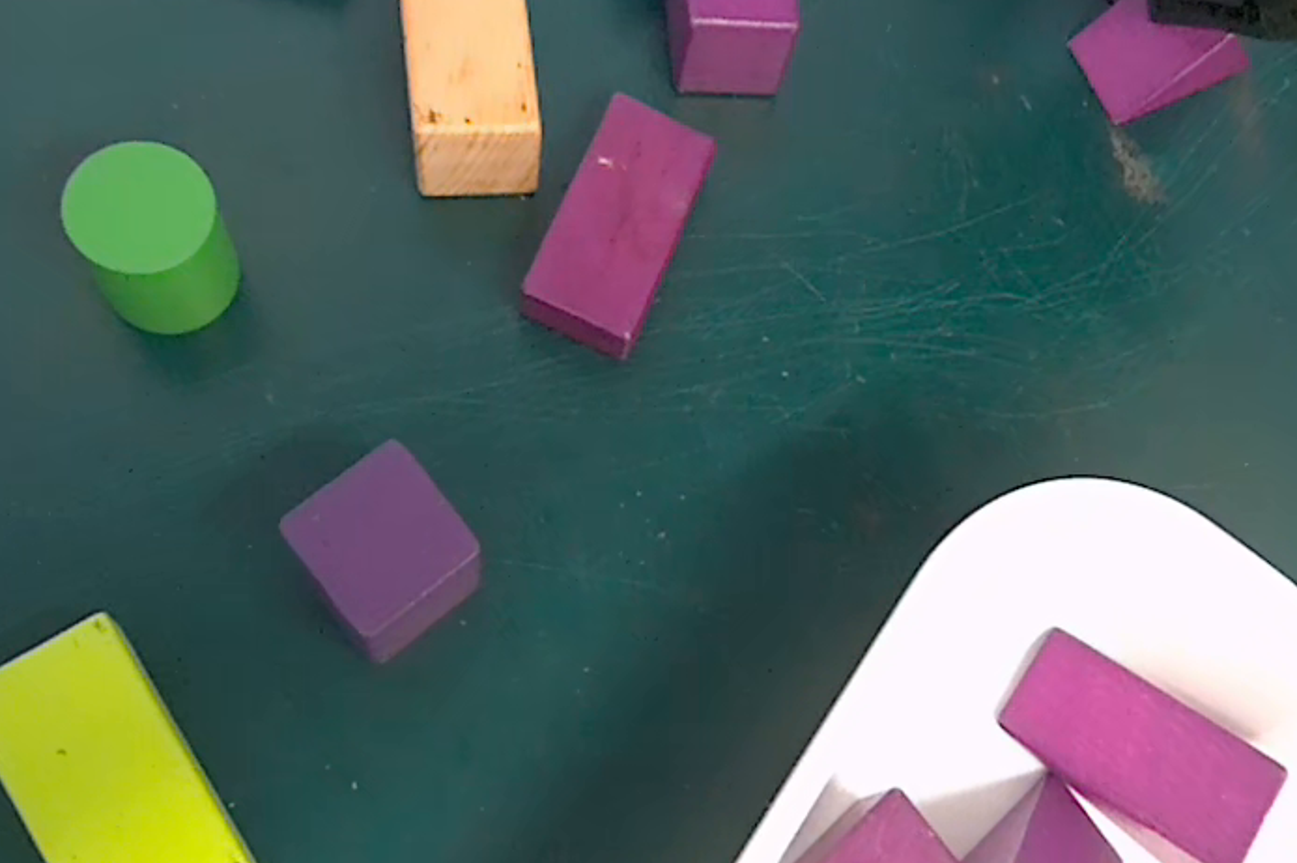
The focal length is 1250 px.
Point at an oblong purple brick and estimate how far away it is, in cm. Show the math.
Location: (1092, 718)
Edges: (1014, 684), (1257, 832)
Apparent size = √((1257 − 1014)² + (832 − 684)²) = 285 px
Actual size ≈ 6.4 cm
Depth = focal length × actual size / apparent size = 1250 × 6.4 / 285 = 28.1 cm
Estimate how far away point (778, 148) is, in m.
0.340
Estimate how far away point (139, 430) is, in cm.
27.7
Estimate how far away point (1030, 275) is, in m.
0.350
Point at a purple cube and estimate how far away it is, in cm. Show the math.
Location: (382, 540)
Edges: (333, 480), (438, 619)
Apparent size = √((438 − 333)² + (619 − 480)²) = 174 px
Actual size ≈ 3.4 cm
Depth = focal length × actual size / apparent size = 1250 × 3.4 / 174 = 24.4 cm
